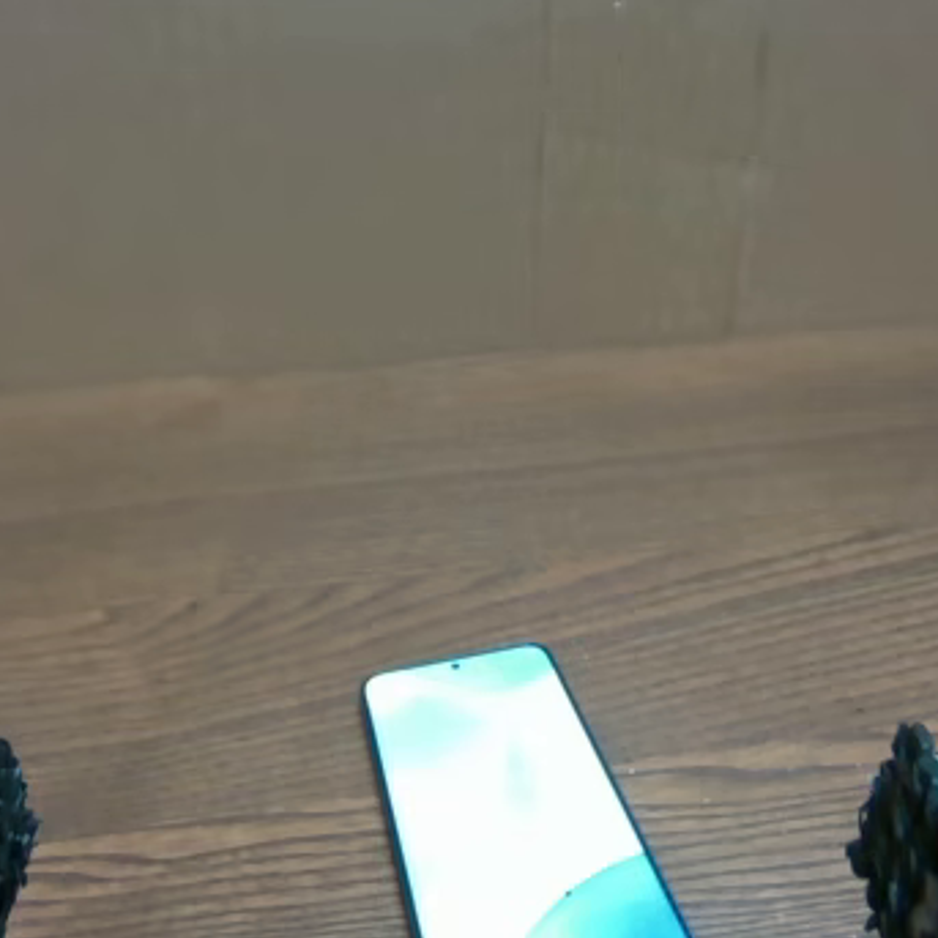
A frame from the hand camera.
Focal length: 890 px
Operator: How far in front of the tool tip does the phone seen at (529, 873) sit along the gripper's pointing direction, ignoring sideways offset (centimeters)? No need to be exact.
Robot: For the fingertips to be even with the phone seen at (529, 873), the arm must advance 12 centimeters.
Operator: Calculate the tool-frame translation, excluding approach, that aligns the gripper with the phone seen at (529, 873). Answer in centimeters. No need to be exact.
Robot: The in-plane displacement from the gripper axis to the phone seen at (529, 873) amounts to 2 centimeters right and 15 centimeters down.
